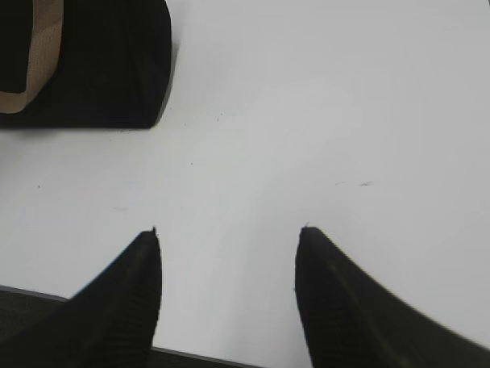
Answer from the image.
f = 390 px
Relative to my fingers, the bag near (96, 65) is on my left.
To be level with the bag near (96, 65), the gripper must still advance 10.7 in.
